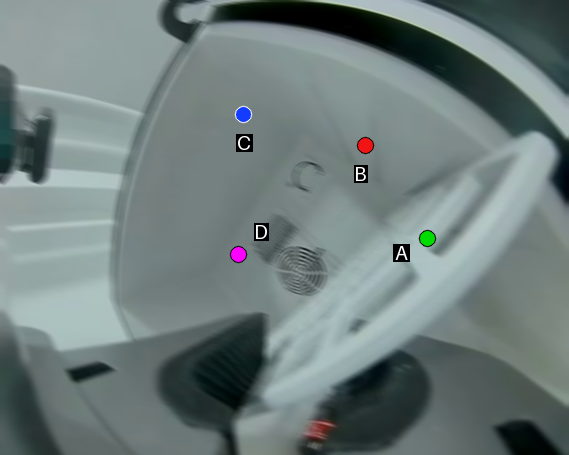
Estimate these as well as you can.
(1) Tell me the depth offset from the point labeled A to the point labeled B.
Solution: With the point labeled A set to zero depth, the point labeled B sits at 5.8 centimeters.
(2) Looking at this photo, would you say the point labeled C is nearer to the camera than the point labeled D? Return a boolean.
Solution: true
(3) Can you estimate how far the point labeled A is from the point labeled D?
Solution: The distance from the point labeled D to the point labeled A is 32.9 centimeters.
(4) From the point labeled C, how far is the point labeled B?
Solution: Measured point to point, the point labeled C and the point labeled B are 13.7 centimeters apart.
